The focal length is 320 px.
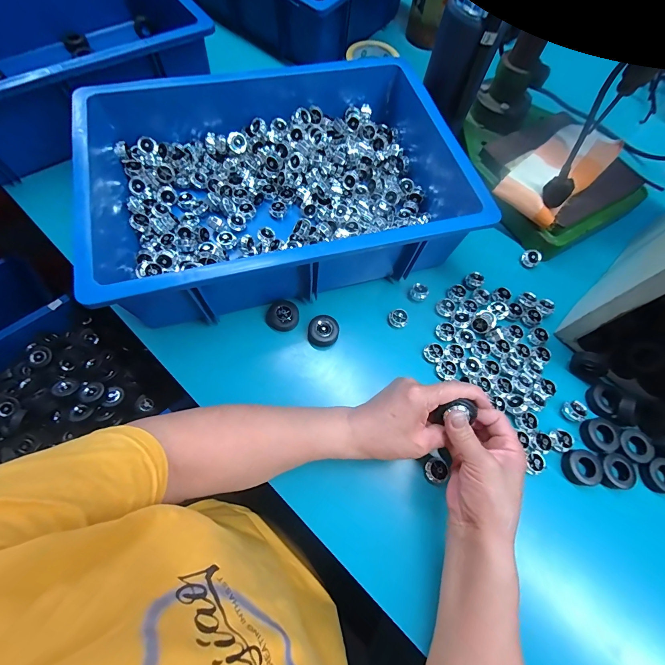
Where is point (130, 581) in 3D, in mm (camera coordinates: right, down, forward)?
(-117, 144, 187)

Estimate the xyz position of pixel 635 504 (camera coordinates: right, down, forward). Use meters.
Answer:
(0.338, 0.192, 0.360)

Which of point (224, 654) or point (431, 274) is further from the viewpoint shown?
point (431, 274)

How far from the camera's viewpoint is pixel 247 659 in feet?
0.663

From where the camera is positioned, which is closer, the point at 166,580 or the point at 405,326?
the point at 166,580

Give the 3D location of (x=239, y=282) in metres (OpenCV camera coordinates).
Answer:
(-0.097, -0.052, 0.337)

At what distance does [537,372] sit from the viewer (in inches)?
16.05

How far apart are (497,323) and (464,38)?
0.375 meters

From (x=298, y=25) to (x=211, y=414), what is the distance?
0.677 m

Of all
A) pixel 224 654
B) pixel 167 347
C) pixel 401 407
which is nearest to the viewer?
pixel 224 654

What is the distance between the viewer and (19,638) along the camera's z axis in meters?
0.143

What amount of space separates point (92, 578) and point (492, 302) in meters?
0.475

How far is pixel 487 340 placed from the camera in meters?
0.421

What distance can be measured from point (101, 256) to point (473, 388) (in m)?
0.459

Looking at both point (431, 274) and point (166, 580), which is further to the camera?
point (431, 274)

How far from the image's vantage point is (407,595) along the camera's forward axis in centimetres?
31.2

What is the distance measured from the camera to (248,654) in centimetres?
20.4

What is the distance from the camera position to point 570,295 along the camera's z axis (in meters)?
0.482

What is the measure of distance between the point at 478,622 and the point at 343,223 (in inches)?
17.29

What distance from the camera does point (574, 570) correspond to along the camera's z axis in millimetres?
340

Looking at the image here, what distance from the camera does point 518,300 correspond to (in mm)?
452

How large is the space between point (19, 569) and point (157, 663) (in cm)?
8.3

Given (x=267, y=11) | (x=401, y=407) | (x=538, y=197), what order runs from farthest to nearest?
(x=267, y=11) → (x=538, y=197) → (x=401, y=407)
